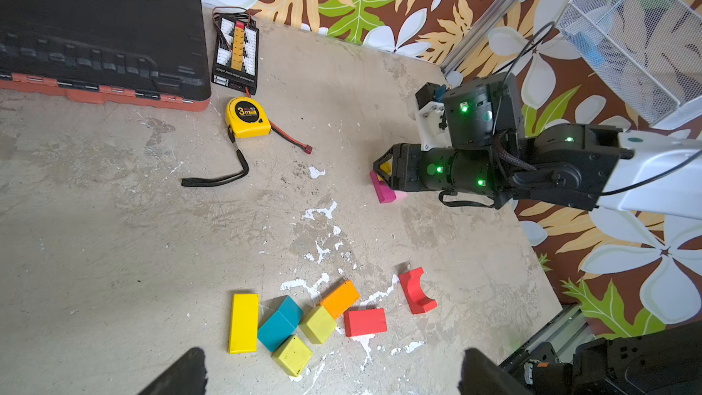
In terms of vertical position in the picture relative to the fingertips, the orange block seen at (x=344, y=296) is further up.
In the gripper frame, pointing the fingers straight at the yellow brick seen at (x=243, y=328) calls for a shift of 96 mm left and 142 mm down.
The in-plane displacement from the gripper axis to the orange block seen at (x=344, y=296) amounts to 18 mm right and 161 mm down.
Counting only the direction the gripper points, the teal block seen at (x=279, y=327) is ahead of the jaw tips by 152 mm.
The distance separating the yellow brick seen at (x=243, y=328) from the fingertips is 224 mm.
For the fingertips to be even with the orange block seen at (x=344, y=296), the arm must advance 210 mm.
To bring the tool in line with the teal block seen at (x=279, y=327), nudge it left.
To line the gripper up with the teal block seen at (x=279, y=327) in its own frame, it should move 59 mm left and 150 mm down.
